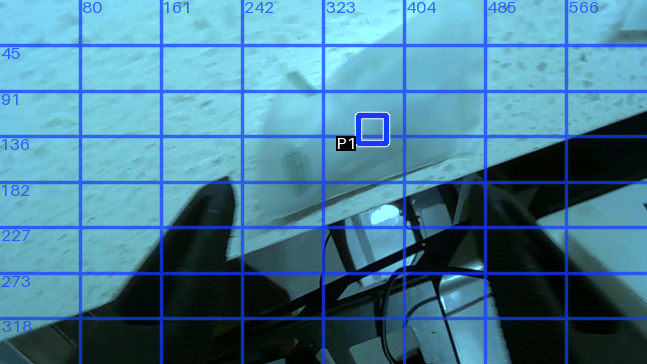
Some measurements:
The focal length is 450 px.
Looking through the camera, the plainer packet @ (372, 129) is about 6.8 in away.
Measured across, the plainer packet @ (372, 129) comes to 2.1 in.
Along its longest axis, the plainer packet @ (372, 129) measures 3.8 in.
